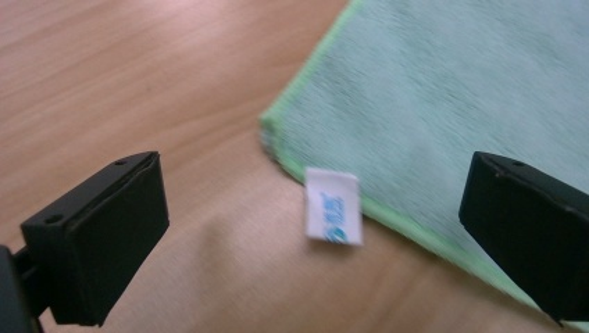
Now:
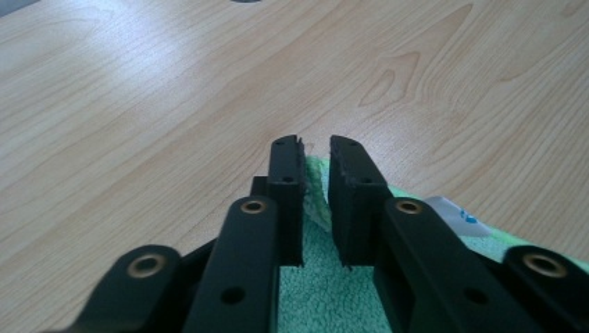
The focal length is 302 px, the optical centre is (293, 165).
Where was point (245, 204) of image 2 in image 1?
on the gripper
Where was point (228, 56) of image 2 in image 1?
out of view
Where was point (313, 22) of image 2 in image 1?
out of view
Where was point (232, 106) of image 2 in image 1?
out of view
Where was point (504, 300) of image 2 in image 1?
on the gripper
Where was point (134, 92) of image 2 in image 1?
out of view
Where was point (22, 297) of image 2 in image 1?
out of view
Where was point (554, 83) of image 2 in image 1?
out of view
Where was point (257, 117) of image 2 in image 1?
out of view
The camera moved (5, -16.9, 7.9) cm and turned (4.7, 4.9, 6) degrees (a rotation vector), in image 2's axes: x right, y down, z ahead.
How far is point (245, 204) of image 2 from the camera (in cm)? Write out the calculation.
Match in image 1: it moves with the camera, so can't triangulate
Depth: about 7.7 cm
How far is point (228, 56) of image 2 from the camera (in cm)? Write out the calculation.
Match in image 1: out of view, so can't triangulate
Depth: about 18.9 cm
